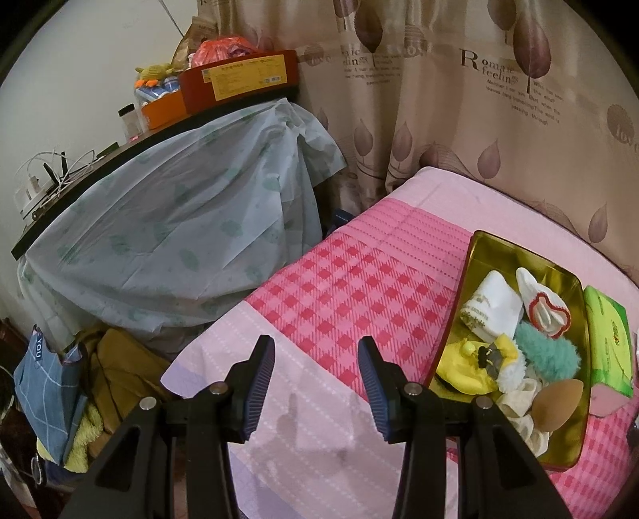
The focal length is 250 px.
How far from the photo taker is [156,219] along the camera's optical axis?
51.3 cm

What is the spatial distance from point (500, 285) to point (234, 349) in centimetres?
29.8

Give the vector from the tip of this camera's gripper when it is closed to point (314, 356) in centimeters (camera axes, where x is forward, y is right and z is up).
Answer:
(9.2, 0.0, -4.3)

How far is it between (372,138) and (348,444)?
0.564m

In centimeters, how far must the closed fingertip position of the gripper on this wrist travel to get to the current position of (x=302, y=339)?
11.1

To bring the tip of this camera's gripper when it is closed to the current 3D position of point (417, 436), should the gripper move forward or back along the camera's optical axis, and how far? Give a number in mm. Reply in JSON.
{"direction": "back", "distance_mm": 77}

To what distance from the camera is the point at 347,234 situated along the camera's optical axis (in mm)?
341

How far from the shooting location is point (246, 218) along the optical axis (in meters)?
0.667

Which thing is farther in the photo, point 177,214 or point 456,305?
point 177,214

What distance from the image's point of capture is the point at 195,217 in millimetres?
592

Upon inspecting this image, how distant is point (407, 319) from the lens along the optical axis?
0.238 meters

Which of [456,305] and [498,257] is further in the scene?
[498,257]

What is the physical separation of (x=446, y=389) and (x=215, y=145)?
0.664 meters

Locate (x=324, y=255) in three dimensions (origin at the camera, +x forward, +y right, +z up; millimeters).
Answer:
(314, 12, 23)

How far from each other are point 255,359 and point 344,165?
74.1 centimetres

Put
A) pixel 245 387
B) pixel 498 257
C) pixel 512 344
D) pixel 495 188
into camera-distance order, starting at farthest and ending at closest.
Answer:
pixel 495 188
pixel 498 257
pixel 512 344
pixel 245 387

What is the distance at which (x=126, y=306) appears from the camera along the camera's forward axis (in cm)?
51.0

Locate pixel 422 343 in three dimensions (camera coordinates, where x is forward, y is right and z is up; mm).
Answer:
(216, 104, -68)

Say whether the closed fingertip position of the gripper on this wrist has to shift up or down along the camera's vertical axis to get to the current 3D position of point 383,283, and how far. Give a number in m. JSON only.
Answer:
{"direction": "up", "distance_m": 0.024}

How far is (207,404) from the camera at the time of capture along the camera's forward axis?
0.066 metres

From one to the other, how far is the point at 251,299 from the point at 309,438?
0.166m

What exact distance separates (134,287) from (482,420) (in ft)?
2.272

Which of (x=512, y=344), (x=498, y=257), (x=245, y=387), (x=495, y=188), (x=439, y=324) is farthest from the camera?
(x=495, y=188)

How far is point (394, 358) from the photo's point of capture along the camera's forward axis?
0.211 m

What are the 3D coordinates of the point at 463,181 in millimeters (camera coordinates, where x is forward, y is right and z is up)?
(433, 320, 199)

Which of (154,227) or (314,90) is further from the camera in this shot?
(314,90)

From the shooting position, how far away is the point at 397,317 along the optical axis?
0.241 m
